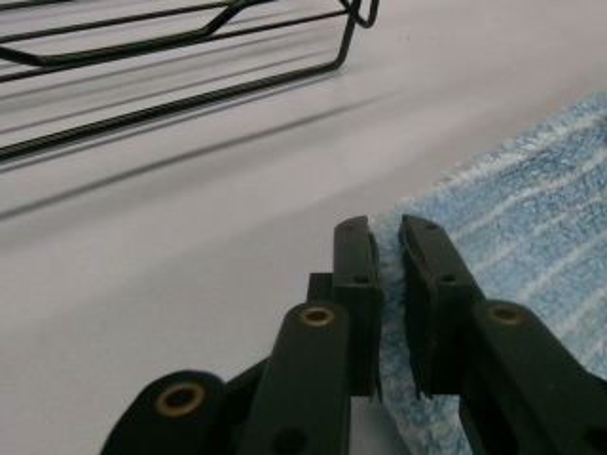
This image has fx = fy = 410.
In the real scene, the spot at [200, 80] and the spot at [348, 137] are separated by 7.3 centimeters, point to point.
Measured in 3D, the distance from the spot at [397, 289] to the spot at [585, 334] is 7.3 centimeters.
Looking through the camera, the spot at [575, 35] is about 25.6 centimeters away.
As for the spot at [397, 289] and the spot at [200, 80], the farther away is the spot at [200, 80].
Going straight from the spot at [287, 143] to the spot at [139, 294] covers 8.6 centimeters.
